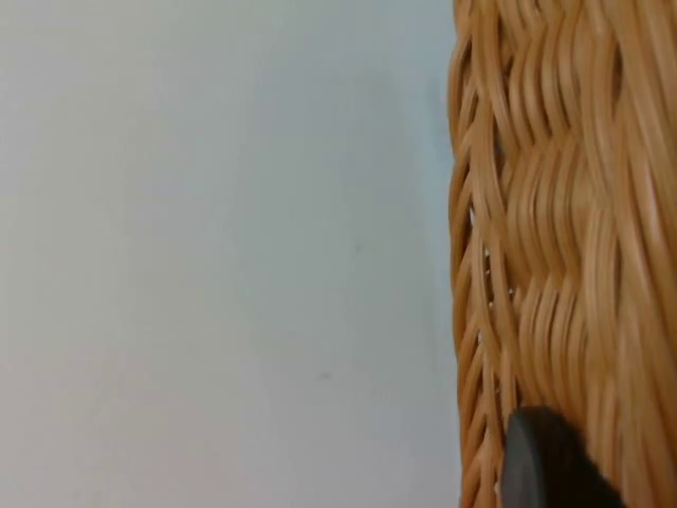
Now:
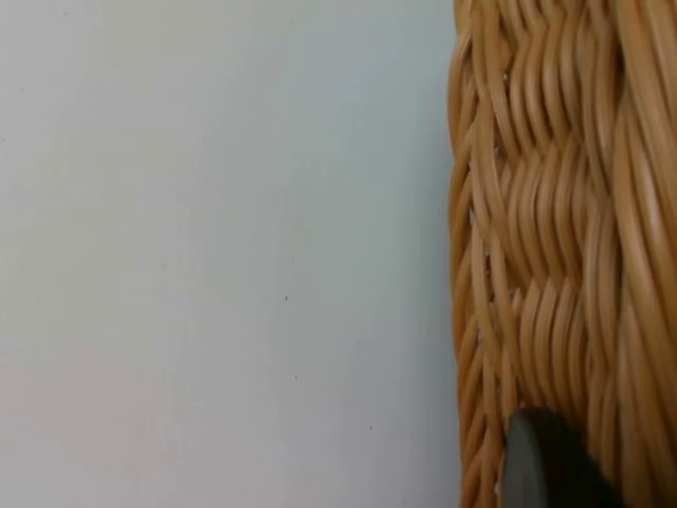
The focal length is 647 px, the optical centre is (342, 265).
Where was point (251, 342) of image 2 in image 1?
out of view
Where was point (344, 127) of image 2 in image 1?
[111, 347]
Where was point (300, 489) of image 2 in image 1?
out of view
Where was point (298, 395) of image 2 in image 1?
out of view
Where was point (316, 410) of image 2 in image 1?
out of view
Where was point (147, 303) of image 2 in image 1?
out of view
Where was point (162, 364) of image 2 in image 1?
out of view
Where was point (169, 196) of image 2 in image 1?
out of view
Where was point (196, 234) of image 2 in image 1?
out of view
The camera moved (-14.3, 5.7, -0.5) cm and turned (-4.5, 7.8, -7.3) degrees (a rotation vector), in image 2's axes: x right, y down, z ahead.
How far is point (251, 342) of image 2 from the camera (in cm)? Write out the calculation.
Same point in image 1: out of view, so can't triangulate
Depth ≈ 24.7 cm
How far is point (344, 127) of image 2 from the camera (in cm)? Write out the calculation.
Same point in image 1: (111, 347)
Lens distortion: small
Without the rotation = (111, 347) rotated by (4.5, -7.8, 7.3) degrees = (2, 262)
Shift in x = 2 − 344 = -342 px
Pixels from centre = 2 − 342 = -340 px
Depth = (focal length × move right − pixels from centre × move ahead) ÷ shift = (647 × (-14.3) − (-340) × (-0.5)) ÷ (-342) = (-9252.1 − 170) ÷ (-342) = -9422.1 ÷ (-342) = 27.6 cm
